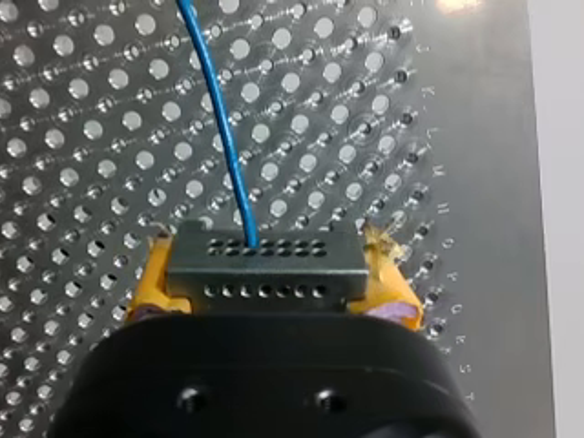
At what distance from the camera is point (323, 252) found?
0.123 m

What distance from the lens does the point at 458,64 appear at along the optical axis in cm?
26.7

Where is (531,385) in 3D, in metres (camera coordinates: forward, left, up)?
(0.330, -0.141, -0.099)

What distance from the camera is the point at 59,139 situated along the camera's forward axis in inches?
10.65

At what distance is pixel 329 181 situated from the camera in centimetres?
28.3

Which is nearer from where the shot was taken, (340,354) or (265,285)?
(340,354)

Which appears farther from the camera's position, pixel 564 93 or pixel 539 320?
pixel 539 320

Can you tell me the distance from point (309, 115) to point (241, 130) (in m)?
0.034

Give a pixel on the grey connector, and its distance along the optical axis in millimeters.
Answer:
[263,265], 118 millimeters

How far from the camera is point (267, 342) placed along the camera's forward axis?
0.272ft

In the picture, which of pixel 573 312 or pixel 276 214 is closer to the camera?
pixel 276 214

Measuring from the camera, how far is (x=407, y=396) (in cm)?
7.5

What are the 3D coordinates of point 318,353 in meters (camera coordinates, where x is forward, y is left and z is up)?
(0.081, -0.004, -0.020)

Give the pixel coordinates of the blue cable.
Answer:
(221,117)

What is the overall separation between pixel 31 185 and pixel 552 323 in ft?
0.993

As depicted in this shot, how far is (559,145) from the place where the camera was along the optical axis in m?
0.293

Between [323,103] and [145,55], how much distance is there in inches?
3.49

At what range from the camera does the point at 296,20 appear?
0.256 metres

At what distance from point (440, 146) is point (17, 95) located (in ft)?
0.690
